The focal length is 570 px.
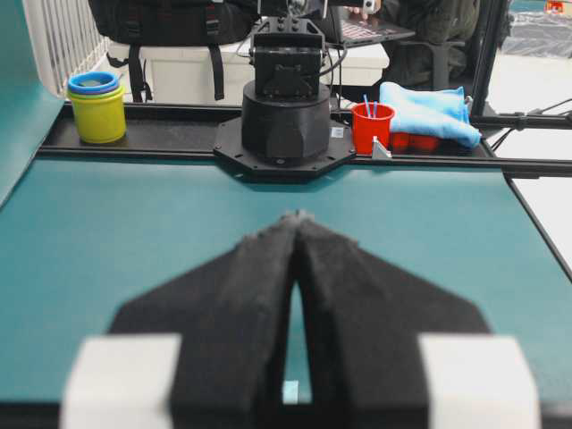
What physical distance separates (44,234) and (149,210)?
12.6 cm

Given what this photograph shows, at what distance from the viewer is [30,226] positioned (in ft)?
2.217

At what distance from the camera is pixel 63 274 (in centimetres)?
59.9

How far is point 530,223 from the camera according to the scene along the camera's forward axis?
2.302 feet

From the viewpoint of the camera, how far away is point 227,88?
1.592 m

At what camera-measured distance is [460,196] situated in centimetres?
75.7

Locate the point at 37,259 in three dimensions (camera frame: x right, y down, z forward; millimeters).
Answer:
(-260, 53, 620)

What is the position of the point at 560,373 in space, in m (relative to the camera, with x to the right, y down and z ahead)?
(0.250, 0.143, 0.496)

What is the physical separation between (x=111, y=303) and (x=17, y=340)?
0.090 m

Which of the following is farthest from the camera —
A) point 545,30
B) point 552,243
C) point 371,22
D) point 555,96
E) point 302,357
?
point 545,30

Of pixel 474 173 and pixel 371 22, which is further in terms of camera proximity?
pixel 371 22

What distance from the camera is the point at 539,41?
3.417 m

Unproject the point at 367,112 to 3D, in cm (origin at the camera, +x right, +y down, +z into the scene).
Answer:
(14.8, -15.9, 91.4)

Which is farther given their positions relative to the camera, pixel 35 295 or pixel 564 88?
pixel 564 88

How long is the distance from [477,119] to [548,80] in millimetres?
2022

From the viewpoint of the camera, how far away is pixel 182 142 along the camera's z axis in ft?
2.903

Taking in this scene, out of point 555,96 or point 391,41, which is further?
point 555,96

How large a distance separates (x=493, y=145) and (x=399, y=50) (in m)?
1.089

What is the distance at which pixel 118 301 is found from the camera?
0.566 m

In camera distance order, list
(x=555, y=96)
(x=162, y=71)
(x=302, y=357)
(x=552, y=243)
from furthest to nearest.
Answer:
1. (x=555, y=96)
2. (x=162, y=71)
3. (x=552, y=243)
4. (x=302, y=357)

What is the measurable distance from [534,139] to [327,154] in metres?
0.407

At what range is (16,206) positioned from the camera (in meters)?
0.713

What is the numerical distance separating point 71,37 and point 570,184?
149.8cm
